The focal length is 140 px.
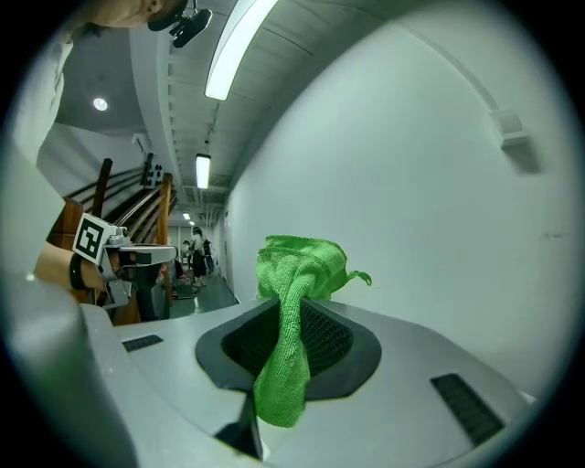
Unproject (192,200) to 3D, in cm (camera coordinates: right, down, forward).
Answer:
(-271.0, -85.4, 318.2)

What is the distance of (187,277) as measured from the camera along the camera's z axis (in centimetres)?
245.4

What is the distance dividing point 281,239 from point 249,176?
1.707 meters

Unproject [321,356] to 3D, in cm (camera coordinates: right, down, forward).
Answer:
(1.8, 8.1, 7.1)

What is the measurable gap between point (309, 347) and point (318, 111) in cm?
93.0

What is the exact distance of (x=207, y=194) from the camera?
308.1 centimetres

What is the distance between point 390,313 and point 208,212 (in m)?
4.503

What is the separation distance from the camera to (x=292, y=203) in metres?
0.824

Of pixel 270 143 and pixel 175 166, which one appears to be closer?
pixel 270 143

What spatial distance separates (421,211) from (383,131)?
0.304m

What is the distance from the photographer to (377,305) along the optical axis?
399 mm

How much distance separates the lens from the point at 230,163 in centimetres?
220.7

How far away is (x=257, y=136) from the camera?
1.419 m

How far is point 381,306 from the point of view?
1.264 feet

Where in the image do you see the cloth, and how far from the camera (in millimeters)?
(291, 303), 103 millimeters

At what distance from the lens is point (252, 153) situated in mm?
1519

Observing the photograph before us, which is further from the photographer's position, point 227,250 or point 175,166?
point 227,250

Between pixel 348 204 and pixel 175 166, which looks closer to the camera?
pixel 348 204
